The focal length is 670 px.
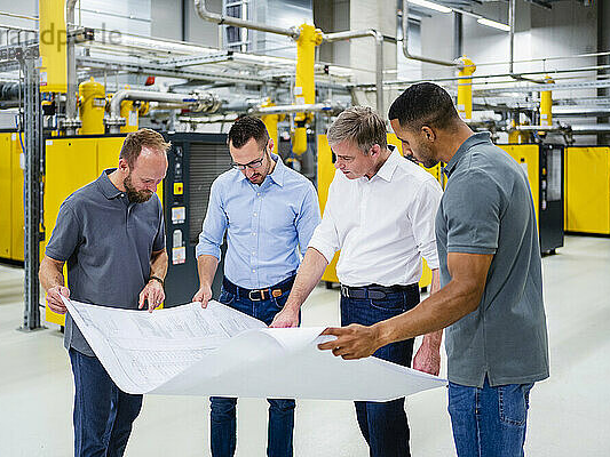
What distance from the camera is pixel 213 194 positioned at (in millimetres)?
2895

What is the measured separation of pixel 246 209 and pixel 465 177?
130cm

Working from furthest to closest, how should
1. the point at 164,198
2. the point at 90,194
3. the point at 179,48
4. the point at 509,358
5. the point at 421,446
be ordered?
1. the point at 179,48
2. the point at 164,198
3. the point at 421,446
4. the point at 90,194
5. the point at 509,358

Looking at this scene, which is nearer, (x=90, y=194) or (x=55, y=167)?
(x=90, y=194)

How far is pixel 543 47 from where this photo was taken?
1483 centimetres

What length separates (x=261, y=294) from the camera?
2756mm

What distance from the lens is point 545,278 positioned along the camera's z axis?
8490 mm

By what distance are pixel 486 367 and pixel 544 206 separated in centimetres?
921

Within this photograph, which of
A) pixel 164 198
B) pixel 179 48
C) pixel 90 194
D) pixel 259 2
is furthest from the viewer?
pixel 259 2

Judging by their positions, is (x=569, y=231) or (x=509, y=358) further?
(x=569, y=231)

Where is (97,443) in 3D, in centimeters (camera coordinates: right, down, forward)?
(-72, 75, 235)

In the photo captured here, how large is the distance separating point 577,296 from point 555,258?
2.91 m

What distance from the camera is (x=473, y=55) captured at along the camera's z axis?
52.6 feet

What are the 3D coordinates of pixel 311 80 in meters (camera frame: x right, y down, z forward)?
(0.07, -1.59, 7.22)

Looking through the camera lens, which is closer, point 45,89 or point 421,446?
point 421,446

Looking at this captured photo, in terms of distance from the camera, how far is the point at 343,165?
2447 mm

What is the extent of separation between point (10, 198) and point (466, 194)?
28.2 feet

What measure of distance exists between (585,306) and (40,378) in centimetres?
517

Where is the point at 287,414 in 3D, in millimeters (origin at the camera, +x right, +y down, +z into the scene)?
(-70, 754, 2736)

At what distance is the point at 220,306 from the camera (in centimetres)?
255

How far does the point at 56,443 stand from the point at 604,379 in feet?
11.5

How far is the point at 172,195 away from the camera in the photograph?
5291 millimetres

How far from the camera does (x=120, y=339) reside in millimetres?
2046
